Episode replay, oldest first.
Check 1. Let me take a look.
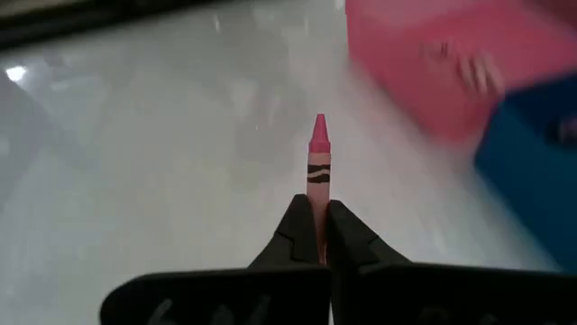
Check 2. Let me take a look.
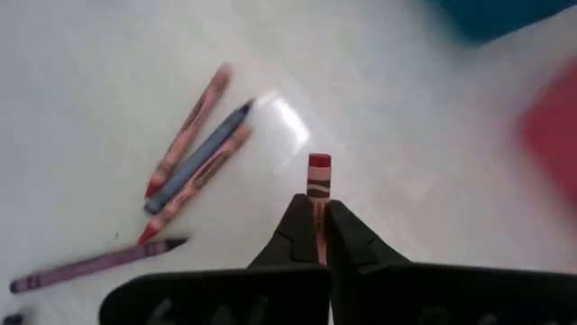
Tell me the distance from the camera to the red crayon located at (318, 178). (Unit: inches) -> About 4.0 inches.
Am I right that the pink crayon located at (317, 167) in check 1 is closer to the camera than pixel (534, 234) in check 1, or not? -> Yes.
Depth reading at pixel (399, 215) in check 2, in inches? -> About 6.7 inches.
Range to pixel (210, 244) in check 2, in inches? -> About 6.3 inches.
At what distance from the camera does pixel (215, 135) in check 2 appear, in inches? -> About 6.5 inches.
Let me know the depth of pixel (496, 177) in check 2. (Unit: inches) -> About 7.2 inches.
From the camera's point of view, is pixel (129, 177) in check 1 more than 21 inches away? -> No.
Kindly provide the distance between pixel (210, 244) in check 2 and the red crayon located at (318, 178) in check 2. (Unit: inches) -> About 3.5 inches.
